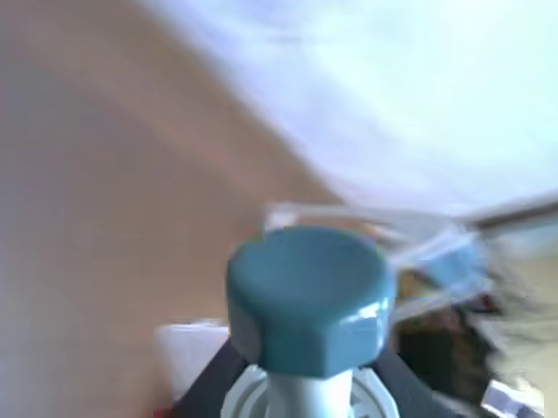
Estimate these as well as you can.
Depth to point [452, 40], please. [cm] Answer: It's roughly 48 cm from the lens.
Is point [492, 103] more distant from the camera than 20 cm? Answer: yes
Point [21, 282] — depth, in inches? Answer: Roughly 11 in from the viewpoint.
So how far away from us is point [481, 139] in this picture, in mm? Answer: Maybe 684 mm.
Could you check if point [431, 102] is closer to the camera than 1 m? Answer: yes
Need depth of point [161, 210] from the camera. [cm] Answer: About 40 cm.
